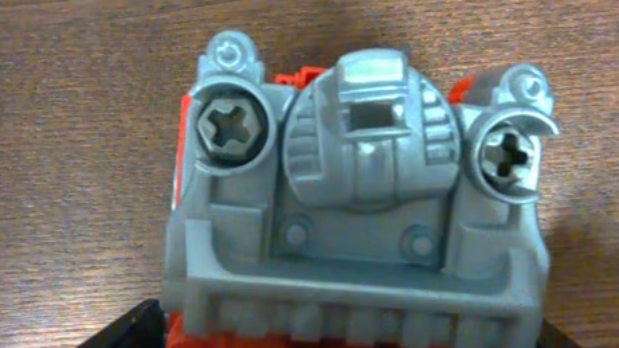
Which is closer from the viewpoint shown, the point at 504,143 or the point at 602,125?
the point at 504,143

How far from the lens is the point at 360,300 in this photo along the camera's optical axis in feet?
0.214

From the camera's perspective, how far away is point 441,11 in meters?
0.116

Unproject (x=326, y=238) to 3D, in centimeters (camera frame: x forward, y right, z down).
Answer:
(7.4, 0.3, 1.1)

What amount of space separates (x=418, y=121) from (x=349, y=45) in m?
0.055

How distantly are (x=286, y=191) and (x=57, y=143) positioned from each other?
0.079 meters

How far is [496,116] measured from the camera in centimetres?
7.0

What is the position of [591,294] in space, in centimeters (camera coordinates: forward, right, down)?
(12.3, 8.0, 3.4)

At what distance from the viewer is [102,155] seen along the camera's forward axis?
0.389 ft

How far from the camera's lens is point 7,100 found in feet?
0.384

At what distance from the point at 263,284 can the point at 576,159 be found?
0.100m

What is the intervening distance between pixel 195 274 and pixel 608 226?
116 mm

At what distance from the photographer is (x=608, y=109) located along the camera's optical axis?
0.119m

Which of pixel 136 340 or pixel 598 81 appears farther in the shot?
pixel 598 81

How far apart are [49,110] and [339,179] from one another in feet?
0.298

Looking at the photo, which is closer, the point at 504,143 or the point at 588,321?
the point at 504,143

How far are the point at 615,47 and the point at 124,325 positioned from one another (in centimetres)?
14.0

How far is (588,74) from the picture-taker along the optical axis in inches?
4.64

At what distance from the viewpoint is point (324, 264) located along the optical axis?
0.071 meters

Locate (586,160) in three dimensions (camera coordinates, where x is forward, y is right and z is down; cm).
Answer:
(12.0, 7.7, -0.4)

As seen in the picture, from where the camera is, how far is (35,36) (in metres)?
0.116
